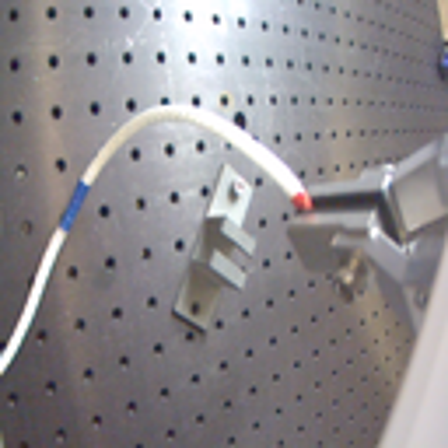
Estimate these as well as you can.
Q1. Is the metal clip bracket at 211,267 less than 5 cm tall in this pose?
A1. Yes

